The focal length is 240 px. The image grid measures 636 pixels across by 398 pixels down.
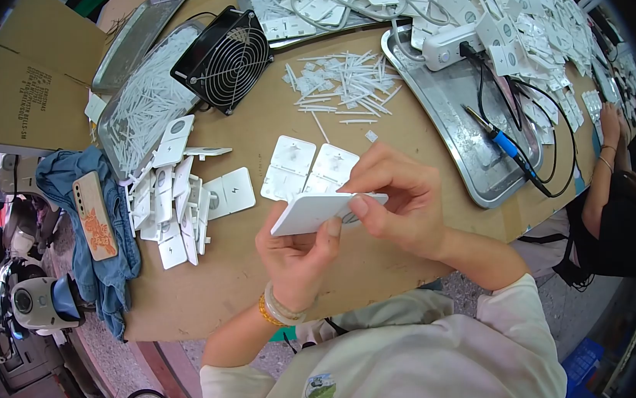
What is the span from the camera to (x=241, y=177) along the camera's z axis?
0.969ft

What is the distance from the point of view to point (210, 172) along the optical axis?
31.7 cm

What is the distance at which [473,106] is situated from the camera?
292 millimetres

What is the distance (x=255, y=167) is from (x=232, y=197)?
52 millimetres

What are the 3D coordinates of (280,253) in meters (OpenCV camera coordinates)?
(-0.032, 0.046, 0.196)

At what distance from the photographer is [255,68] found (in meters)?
0.291

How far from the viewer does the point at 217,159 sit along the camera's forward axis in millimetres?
321

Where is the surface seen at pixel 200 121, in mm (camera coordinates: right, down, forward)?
(-182, -124, 323)

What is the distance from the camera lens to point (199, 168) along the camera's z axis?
321 millimetres

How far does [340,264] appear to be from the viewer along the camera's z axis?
11.92 inches

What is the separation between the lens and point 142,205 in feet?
0.936

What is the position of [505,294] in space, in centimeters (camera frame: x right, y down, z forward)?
(24.9, 11.8, 21.7)

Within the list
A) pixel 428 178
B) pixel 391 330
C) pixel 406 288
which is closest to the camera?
pixel 428 178

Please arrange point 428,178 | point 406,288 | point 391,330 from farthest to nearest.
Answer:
point 391,330 → point 406,288 → point 428,178

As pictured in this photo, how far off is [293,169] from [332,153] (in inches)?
2.16

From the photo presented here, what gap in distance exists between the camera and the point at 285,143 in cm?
31.1

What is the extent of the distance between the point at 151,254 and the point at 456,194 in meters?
0.494

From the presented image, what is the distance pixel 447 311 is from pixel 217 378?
451mm

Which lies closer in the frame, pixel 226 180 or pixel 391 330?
pixel 226 180

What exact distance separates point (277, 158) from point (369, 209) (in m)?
0.186

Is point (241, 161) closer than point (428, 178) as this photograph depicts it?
No

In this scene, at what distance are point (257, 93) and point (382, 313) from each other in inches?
16.45
